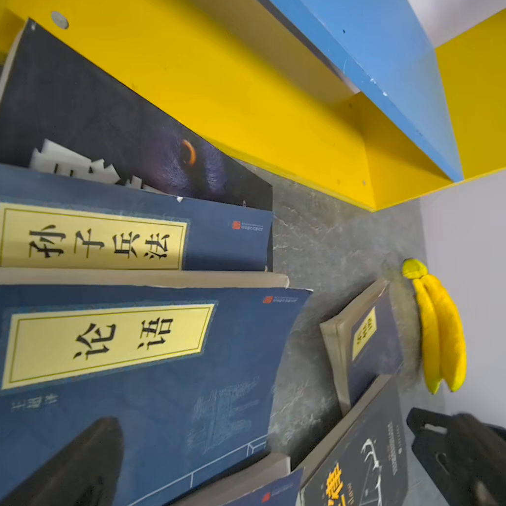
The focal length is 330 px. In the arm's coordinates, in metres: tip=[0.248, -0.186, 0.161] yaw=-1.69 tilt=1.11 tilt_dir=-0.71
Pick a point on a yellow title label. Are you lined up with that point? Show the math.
Yellow title label: pixel (67, 343)
Spot straight below the gripper: (80, 416)
Gap right in the picture ≈ -0.029 m
Gap up in the picture ≈ 0.030 m
Picture right, in the arm's axes = (cos(yaw), sin(yaw)) = (cos(-1.69), sin(-1.69)) = (-0.119, -0.993)
Picture up, in the arm's axes = (-sin(yaw), cos(yaw)) = (0.993, -0.119)
Move = gap right × picture right + gap up × picture up = -0.029 × (-0.119, -0.993) + 0.030 × (0.993, -0.119) = (0.033, 0.025) m
Target = tip + move = (0.248, -0.186) + (0.033, 0.025) = (0.281, -0.161) m
Distance to move = √(0.033² + 0.025²) = 0.041 m
Lined up (within 0.02 m)? 0.041 ≥ 0.02, so no
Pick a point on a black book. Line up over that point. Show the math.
Black book: pixel (354, 490)
Spot straight below the gripper: (80, 416)
Gap right in the picture ≈ 0.258 m
Gap up in the picture ≈ -0.074 m
Picture right, in the arm's axes = (cos(yaw), sin(yaw)) = (cos(-1.69), sin(-1.69)) = (-0.119, -0.993)
Picture up, in the arm's axes = (-sin(yaw), cos(yaw)) = (0.993, -0.119)
Move = gap right × picture right + gap up × picture up = 0.258 × (-0.119, -0.993) + (-0.074) × (0.993, -0.119) = (-0.104, -0.247) m
Target = tip + move = (0.248, -0.186) + (-0.104, -0.247) = (0.144, -0.433) m
Distance to move = √((-0.104)² + (-0.247)²) = 0.268 m
Already lined up (within 0.02 m)? 0.268 ≥ 0.02, so no
